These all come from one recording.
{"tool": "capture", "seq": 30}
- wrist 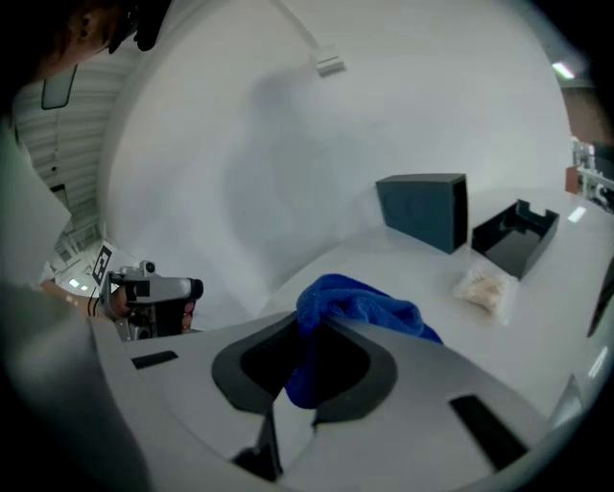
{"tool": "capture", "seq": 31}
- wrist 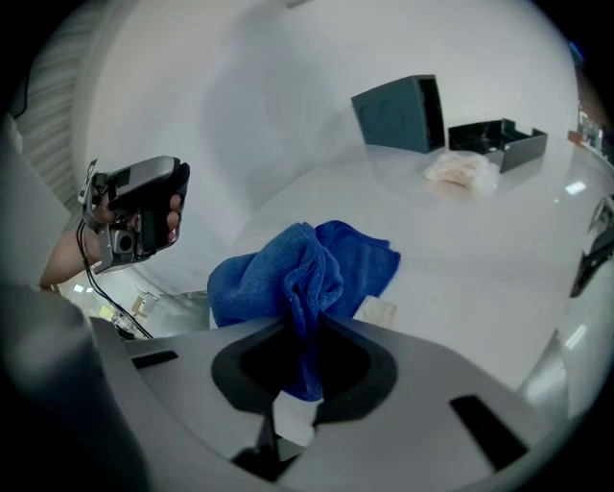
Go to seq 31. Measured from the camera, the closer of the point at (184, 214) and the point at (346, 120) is the point at (346, 120).
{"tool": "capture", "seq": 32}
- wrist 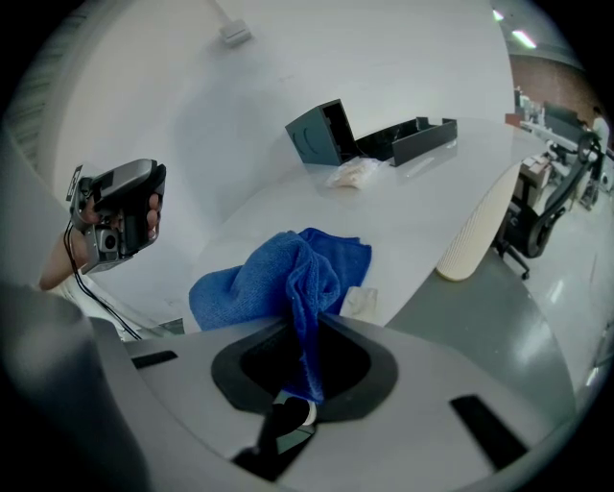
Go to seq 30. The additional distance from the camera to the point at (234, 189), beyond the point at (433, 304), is 0.35 meters.
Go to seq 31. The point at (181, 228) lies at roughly 0.80 meters from the camera.
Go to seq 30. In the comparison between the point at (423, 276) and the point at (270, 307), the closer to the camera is the point at (423, 276).
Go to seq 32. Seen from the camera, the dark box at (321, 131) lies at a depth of 0.28 meters.
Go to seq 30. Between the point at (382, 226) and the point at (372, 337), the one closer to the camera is the point at (372, 337).
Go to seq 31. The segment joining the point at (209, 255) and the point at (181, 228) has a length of 0.28 meters.
